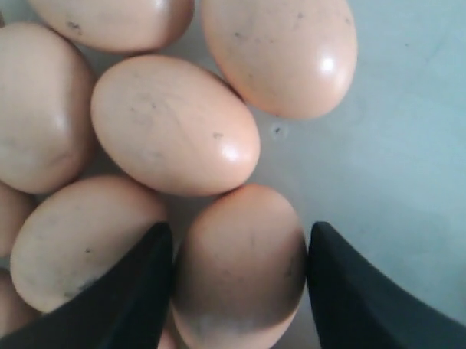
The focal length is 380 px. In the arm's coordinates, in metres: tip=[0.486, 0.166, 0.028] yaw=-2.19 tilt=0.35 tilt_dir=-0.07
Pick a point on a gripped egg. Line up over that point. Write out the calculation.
Gripped egg: at (241, 272)
Going straight down, the gripper lands at: (242, 249)
Gap right in the picture ≈ 0.003 m
Gap up in the picture ≈ 0.001 m
Picture right, in the arm's axes = (cos(yaw), sin(yaw)) = (cos(-2.19), sin(-2.19)) = (-0.580, -0.814)
Picture up, in the arm's axes = (-sin(yaw), cos(yaw)) = (0.814, -0.580)
Move = gap right * picture right + gap up * picture up = 0.003 * (-0.580, -0.814) + 0.001 * (0.814, -0.580) = (-0.001, -0.003) m
Target = tip + move = (0.486, 0.166) + (-0.001, -0.003) = (0.485, 0.163) m
Distance to move = sqrt((-0.001)^2 + (-0.003)^2) = 0.003 m
Already lined up (within 0.02 m)? 0.003 < 0.02, so yes
